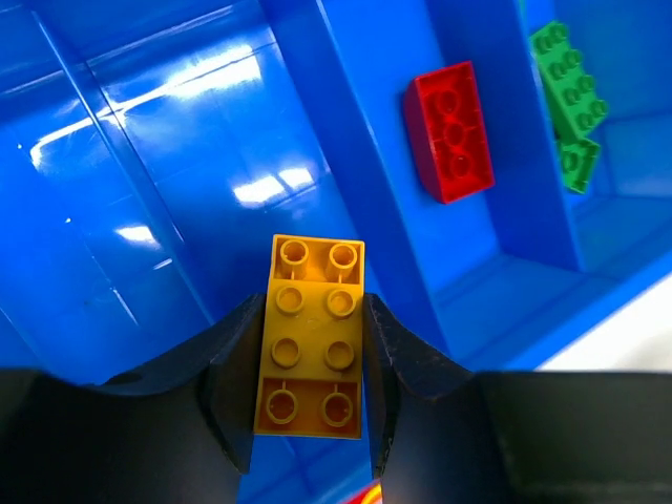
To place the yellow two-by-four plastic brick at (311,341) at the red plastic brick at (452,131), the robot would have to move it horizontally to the right in the image.
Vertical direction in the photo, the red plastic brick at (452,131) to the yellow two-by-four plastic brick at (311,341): down.
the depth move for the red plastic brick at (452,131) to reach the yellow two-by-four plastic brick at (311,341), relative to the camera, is closer
